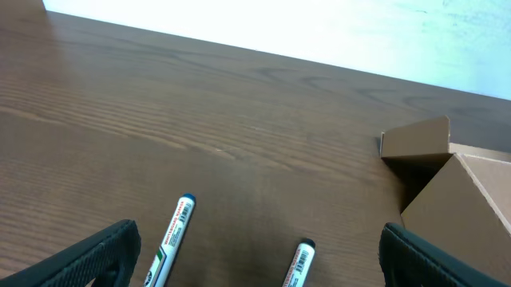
pointing at the marker located at (165, 256): required horizontal and vertical move
(Unit: meters)
Answer:
0.075m left and 0.104m down.
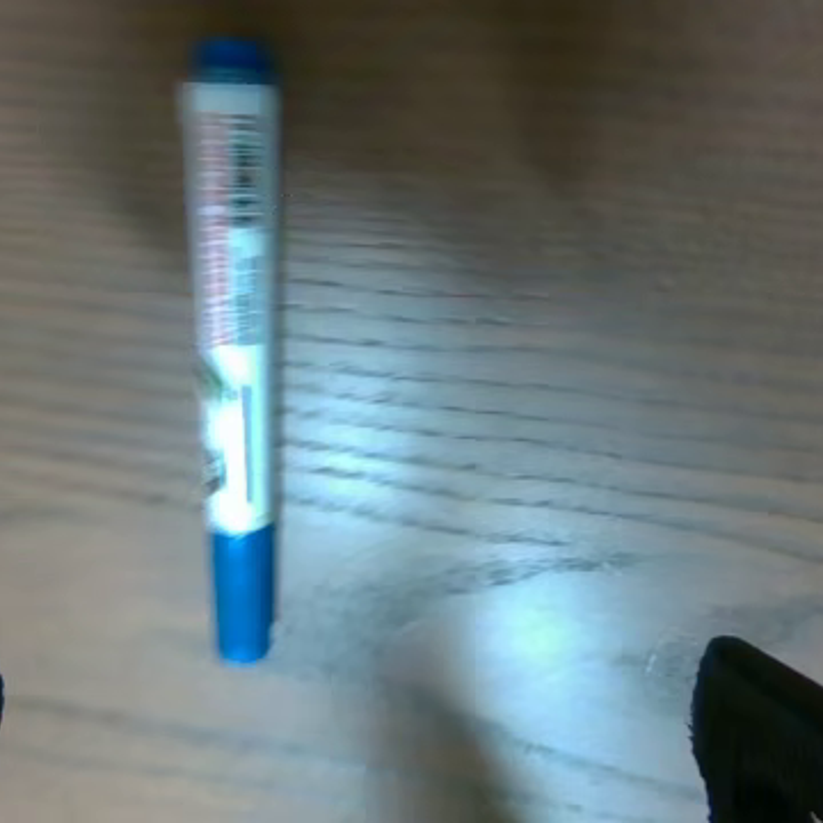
pointing at the marker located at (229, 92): required horizontal and vertical move
(Unit: meters)
Answer:
0.018m left and 0.065m up.
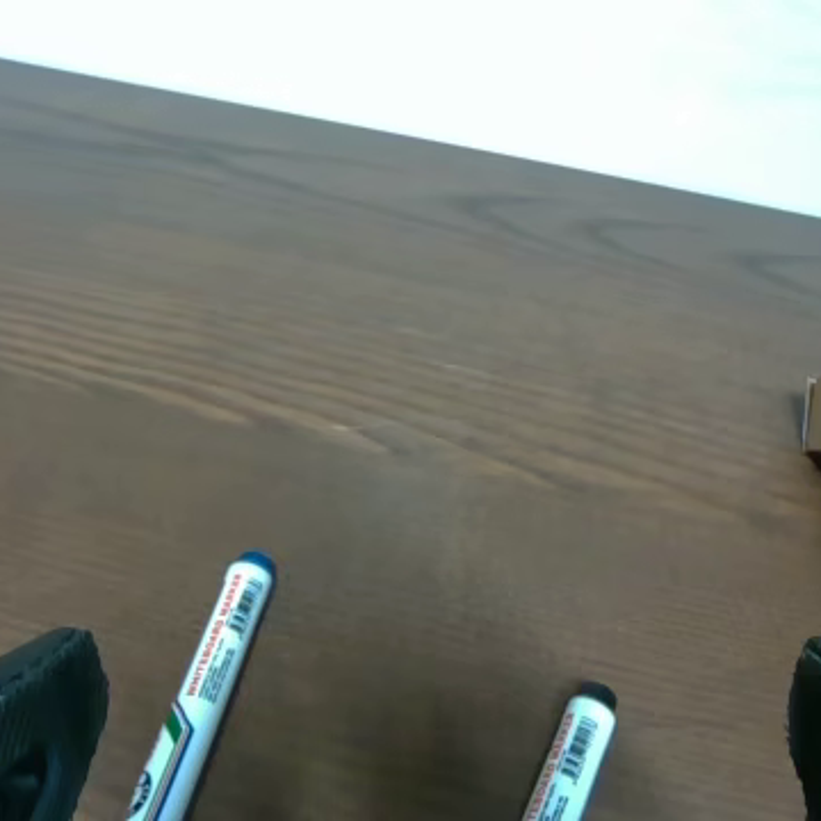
pointing at the marker located at (169, 778): required horizontal and vertical move
(Unit: meters)
Answer:
0.075m left and 0.109m down.
